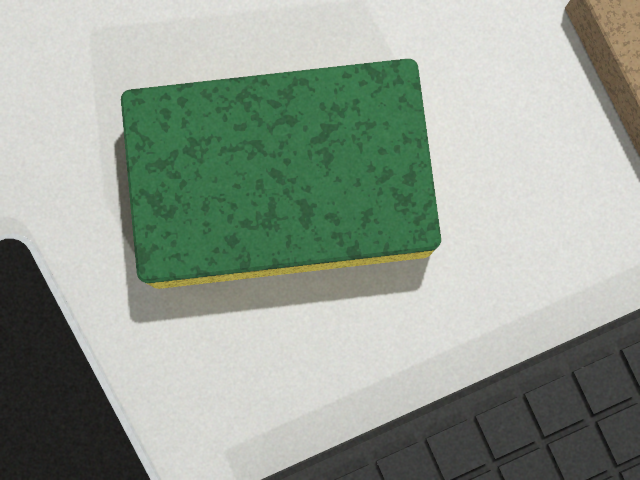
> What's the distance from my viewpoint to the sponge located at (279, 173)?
344 millimeters
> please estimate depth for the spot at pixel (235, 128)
346 millimeters
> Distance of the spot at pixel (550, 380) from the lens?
350 millimeters
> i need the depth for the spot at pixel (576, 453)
344 millimeters
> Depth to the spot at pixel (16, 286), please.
360 millimeters
